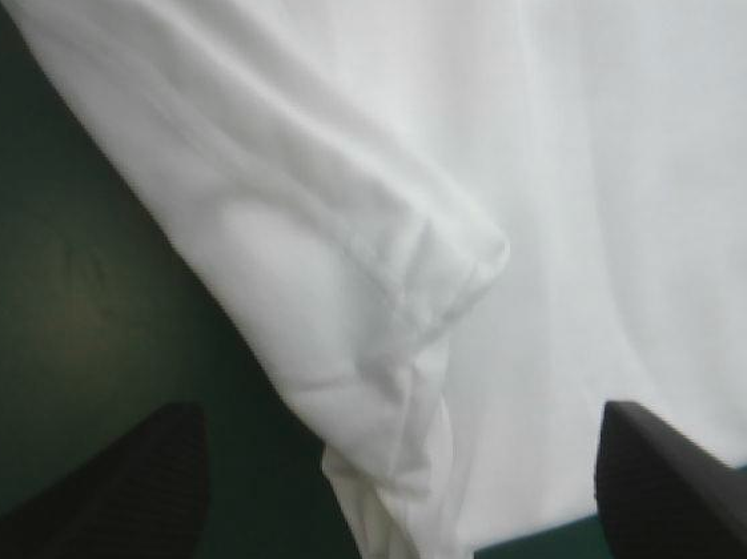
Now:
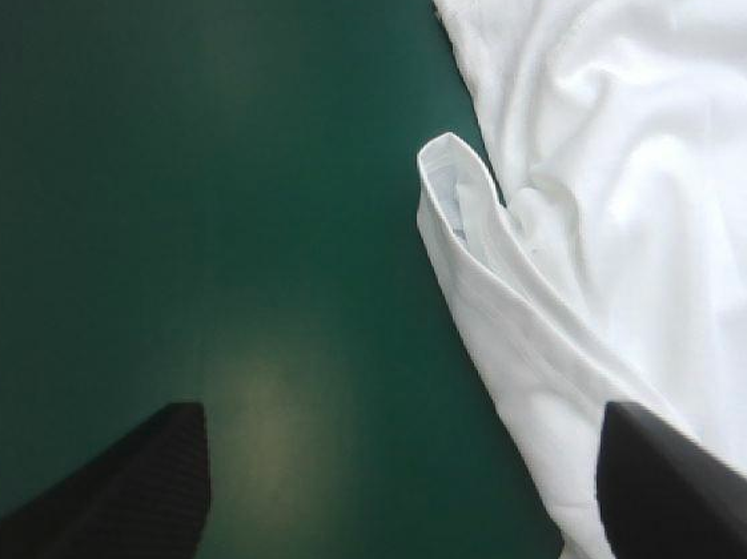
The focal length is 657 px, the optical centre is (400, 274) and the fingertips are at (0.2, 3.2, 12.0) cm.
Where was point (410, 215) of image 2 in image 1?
out of view
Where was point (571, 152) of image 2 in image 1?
out of view
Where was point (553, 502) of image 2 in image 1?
[290, 385]
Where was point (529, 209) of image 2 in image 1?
out of view
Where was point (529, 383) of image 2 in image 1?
[208, 186]
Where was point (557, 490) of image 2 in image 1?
[293, 366]
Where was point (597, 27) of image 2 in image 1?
out of view
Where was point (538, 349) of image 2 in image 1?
[206, 112]
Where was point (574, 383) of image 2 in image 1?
[289, 174]
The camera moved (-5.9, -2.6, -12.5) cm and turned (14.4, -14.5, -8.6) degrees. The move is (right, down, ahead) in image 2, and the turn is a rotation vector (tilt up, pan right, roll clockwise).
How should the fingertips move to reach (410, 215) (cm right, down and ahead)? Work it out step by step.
In image 1: out of view, so can't triangulate
Depth: about 33.3 cm
Right of the camera = (x - centre x) * depth / focal length = (410 - 400) * 33.3 / 657 = 0.5 cm
Down from the camera = (y - centre y) * depth / focal length = (215 - 274) * 33.3 / 657 = -3.0 cm
Offset = (right, down, depth) - fingertips = (0.5, -3.0, 33.3) - (0.2, 3.2, 12.0) = (0.3, -6.2, 21.3) cm
Would closing now pinch that exact spot? no
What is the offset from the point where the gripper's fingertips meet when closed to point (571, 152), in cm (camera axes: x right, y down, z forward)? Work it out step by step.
In image 1: out of view, so can't triangulate
Depth: about 29.6 cm
Right of the camera = (x - centre x) * depth / focal length = (571 - 400) * 29.6 / 657 = 7.7 cm
Down from the camera = (y - centre y) * depth / focal length = (152 - 274) * 29.6 / 657 = -5.5 cm
Offset = (right, down, depth) - fingertips = (7.7, -5.5, 29.6) - (0.2, 3.2, 12.0) = (7.5, -8.7, 17.6) cm
Would closing now pinch that exact spot? no
